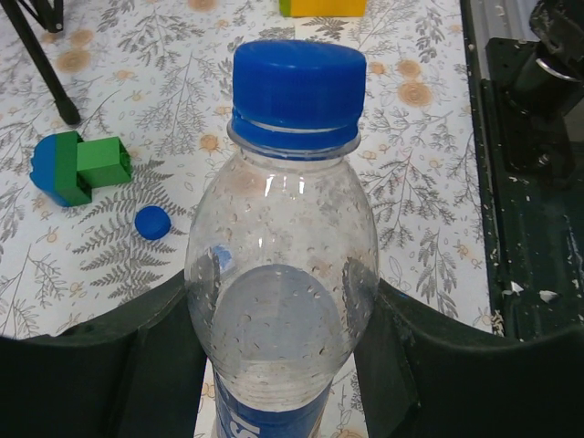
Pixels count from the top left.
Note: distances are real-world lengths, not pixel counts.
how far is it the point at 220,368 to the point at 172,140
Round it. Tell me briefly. Somewhere around 0.32 m.
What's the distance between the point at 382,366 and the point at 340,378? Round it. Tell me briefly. My estimate is 0.21 m.
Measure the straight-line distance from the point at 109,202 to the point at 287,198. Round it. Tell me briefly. Estimated: 0.31 m.
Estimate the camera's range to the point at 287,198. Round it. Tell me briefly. 0.08 m from the camera.
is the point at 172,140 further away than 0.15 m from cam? yes
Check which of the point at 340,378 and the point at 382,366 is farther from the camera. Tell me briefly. It would be the point at 340,378.
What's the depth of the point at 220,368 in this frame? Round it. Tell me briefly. Estimated at 0.10 m.
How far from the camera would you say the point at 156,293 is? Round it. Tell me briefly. 0.10 m, roughly.
